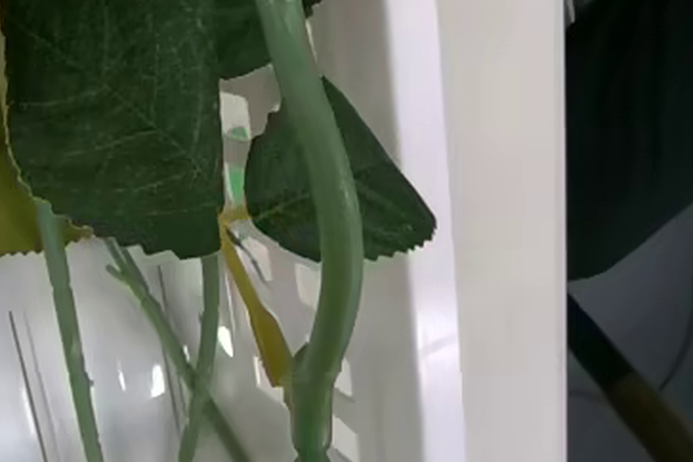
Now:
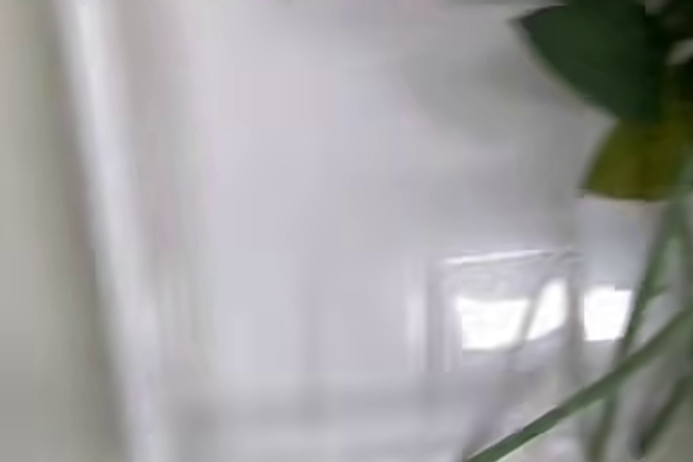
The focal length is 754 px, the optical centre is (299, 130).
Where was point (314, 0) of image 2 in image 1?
out of view
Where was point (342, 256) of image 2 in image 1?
out of view
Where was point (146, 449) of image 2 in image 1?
out of view
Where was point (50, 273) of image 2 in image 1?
out of view
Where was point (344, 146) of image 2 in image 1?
out of view
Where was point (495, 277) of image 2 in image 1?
out of view
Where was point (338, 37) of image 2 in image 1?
out of view
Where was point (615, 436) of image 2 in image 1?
out of view
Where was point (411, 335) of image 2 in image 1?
out of view
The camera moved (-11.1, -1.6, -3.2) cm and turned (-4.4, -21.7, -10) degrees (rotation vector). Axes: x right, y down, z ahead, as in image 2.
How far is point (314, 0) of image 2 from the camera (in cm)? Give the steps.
In image 1: out of view, so can't triangulate
Depth ≈ 25.5 cm
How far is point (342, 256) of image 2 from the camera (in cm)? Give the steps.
In image 1: out of view, so can't triangulate
Depth ≈ 28.4 cm
